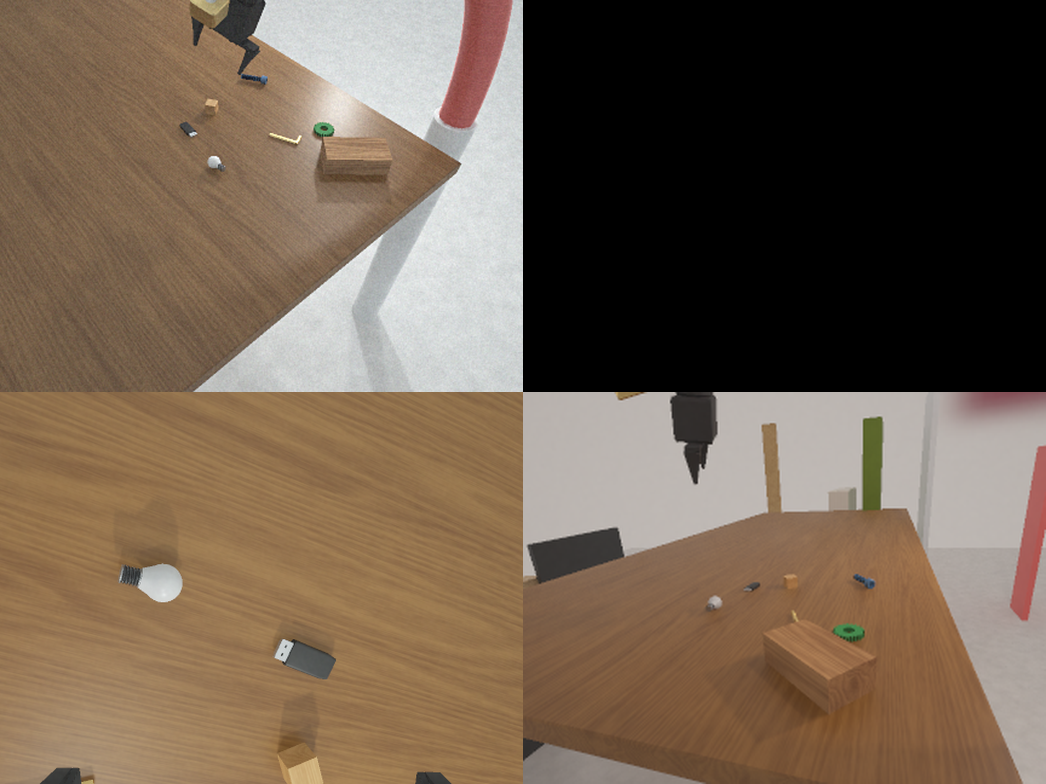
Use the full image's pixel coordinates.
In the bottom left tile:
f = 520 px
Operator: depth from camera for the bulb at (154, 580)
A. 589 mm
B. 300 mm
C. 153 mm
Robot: B
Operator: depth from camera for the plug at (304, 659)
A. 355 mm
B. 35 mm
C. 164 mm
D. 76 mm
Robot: A
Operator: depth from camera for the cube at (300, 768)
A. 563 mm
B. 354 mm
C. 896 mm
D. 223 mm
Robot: B
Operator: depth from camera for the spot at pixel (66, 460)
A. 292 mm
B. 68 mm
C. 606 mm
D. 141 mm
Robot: A
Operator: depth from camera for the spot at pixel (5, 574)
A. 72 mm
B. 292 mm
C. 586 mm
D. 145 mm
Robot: B
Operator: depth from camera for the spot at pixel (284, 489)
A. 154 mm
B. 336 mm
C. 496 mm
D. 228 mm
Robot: B
